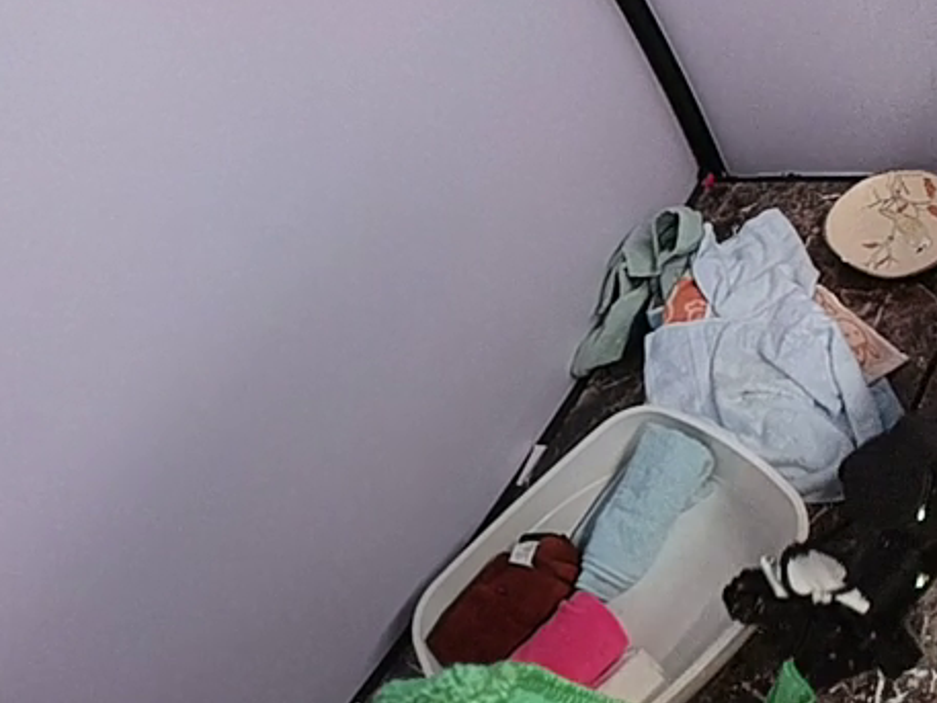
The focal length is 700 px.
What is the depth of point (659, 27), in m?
0.924
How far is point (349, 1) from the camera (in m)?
0.665
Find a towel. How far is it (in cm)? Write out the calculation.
Pixel: (511, 597)
Edges: (443, 665), (568, 540)
Size in pixels = √((568 - 443)² + (665 - 540)²) = 177 px
Actual size ≈ 17.4 cm
Depth = focal length × actual size / size in pixels = 700 × 17.4 / 177 = 68.8 cm
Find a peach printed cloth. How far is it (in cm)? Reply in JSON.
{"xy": [880, 357], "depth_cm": 61.6}
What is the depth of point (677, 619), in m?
0.590
